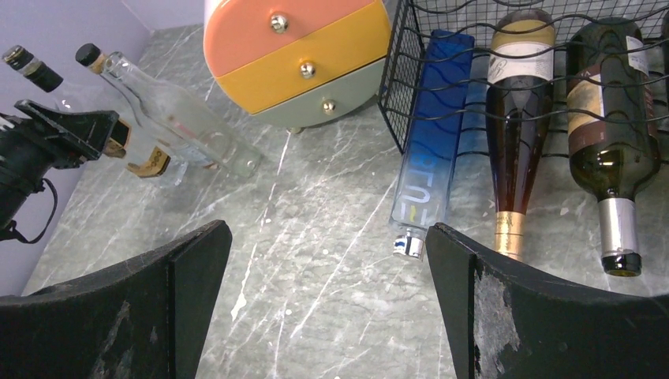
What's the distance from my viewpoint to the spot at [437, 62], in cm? 44.3cm
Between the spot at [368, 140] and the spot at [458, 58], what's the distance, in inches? 6.6in
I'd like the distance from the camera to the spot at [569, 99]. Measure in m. 0.390m
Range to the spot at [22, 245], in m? 0.672m
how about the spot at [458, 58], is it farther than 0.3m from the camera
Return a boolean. true
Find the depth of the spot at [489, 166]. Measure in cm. 44.6cm
